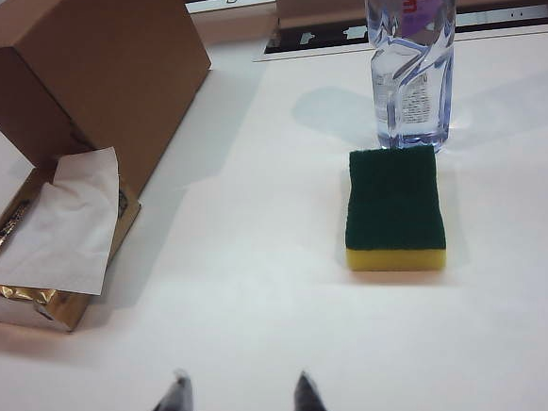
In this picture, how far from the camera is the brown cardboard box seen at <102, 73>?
393 millimeters.
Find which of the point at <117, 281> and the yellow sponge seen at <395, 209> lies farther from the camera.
The point at <117, 281>.
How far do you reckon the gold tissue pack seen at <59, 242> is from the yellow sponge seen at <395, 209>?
264 millimeters.
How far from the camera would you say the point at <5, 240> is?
354 millimeters.
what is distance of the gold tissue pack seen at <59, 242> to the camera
347 millimeters.
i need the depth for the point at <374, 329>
292 millimeters.
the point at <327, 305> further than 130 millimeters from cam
Yes.
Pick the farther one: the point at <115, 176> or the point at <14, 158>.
The point at <14, 158>.
